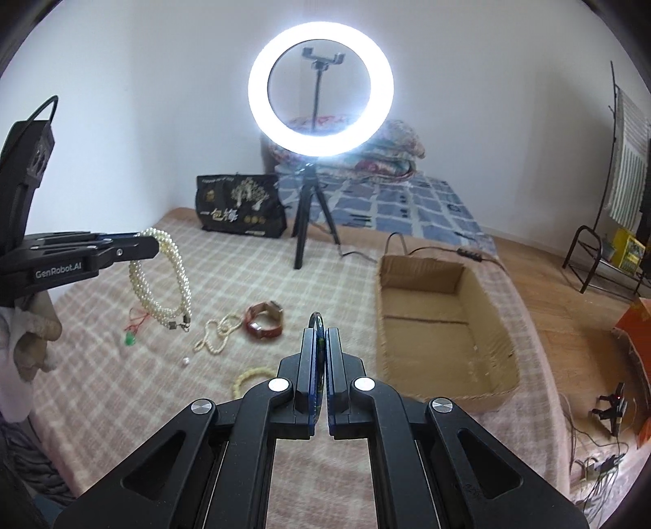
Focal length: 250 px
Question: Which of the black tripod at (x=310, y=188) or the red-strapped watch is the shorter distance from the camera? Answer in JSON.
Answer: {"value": "red-strapped watch"}

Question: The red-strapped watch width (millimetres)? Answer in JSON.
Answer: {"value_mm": 57}

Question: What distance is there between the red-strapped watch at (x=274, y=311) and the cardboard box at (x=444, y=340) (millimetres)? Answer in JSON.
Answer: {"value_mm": 252}

